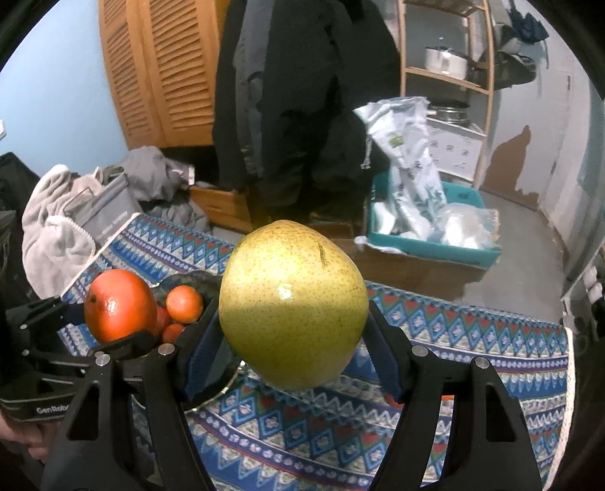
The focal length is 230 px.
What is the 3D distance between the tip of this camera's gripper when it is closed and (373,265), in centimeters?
45.6

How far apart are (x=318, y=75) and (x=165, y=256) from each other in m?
0.530

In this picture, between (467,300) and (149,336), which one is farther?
(467,300)

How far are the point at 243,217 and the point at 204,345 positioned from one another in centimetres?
87.4

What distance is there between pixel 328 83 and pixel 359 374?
569 mm

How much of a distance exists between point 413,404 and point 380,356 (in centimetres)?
3.3

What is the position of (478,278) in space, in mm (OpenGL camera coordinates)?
(484, -90, -463)

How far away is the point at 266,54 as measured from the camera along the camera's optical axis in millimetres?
405

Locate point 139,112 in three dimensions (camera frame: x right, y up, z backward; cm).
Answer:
(-68.3, 58.9, -75.0)

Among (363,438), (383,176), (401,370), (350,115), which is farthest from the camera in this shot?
(383,176)

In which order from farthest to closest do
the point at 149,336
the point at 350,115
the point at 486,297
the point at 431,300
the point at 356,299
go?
the point at 486,297, the point at 350,115, the point at 431,300, the point at 149,336, the point at 356,299

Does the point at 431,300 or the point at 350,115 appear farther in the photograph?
the point at 350,115

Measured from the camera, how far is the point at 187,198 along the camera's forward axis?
0.974 m

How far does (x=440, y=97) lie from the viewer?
0.630 m

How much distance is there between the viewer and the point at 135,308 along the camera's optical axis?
13.0cm

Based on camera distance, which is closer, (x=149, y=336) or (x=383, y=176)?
(x=149, y=336)

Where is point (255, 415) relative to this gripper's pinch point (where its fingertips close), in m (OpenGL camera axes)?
(-0.045, -0.168, -0.093)

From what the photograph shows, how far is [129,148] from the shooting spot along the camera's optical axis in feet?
3.124

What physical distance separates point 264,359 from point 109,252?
23.55 inches

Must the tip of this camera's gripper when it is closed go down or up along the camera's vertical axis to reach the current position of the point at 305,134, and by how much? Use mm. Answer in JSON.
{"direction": "up", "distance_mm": 298}

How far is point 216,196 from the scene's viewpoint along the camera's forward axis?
3.019 ft

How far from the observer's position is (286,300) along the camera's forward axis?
0.278 ft

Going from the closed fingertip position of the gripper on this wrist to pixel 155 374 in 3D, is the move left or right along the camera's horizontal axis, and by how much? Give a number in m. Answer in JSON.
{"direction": "left", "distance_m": 0.046}

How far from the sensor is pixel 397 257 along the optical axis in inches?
19.46

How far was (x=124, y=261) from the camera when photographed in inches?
18.11

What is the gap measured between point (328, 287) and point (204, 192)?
0.964 meters

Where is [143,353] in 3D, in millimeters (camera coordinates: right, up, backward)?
(-105, -77, -126)
